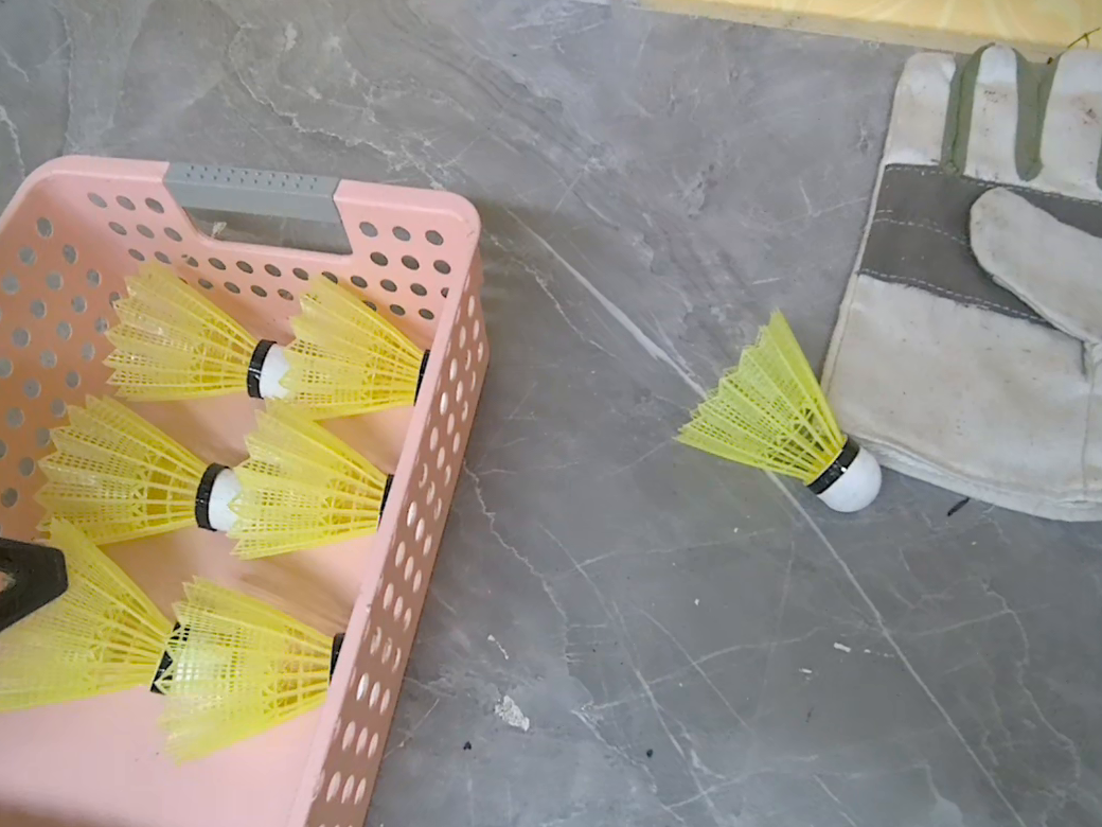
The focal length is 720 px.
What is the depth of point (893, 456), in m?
0.31
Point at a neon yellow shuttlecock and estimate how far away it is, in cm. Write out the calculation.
Position in the image: (761, 421)
Opposite edges: (727, 375), (875, 496)
Size in pixels = √((875 − 727)² + (496 − 375)²) = 191 px
True size ≈ 7.8 cm
Distance from the camera = focal length × true size / size in pixels = 720 × 7.8 / 191 = 29.4 cm
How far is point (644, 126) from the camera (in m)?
0.41
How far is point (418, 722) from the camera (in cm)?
28.8
